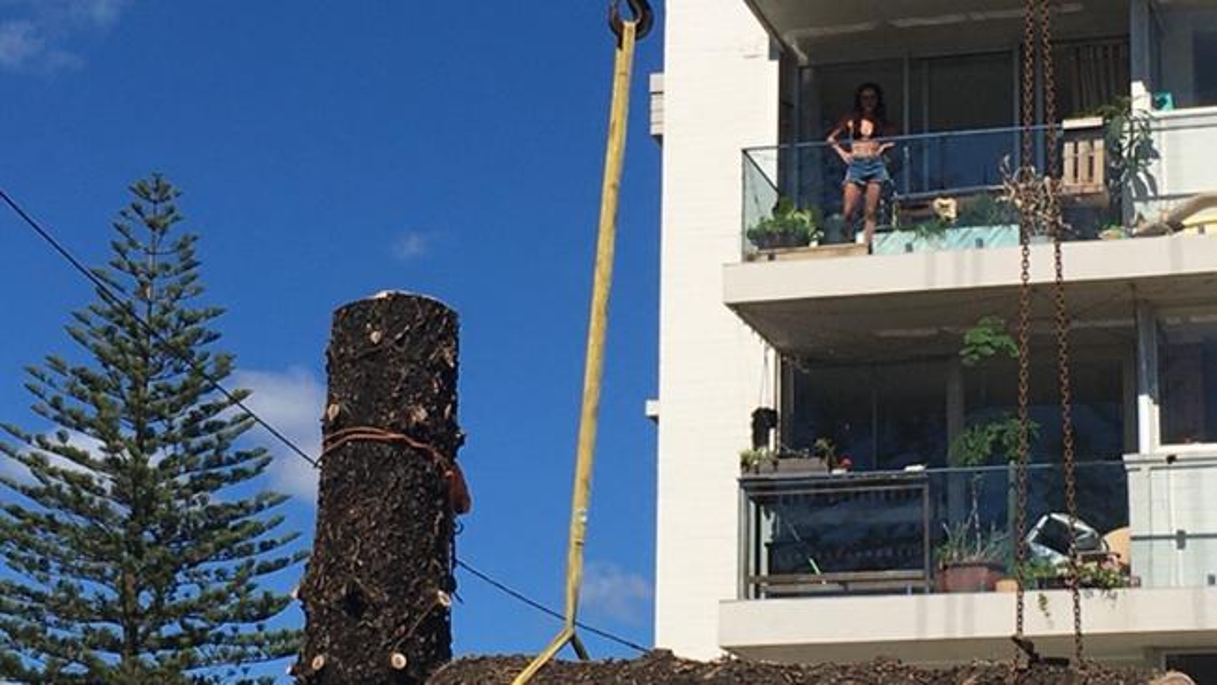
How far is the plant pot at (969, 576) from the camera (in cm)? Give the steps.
Opposite edges: (936, 578), (1002, 575)
Actual size ≈ 36.9 cm
Apparent size = √((1002 − 936)² + (578 − 575)²) = 66 px
Focal length ≈ 2560 px
Depth = focal length × actual size ÷ apparent size = 2560 × 36.9 ÷ 66 = 1431.3 cm
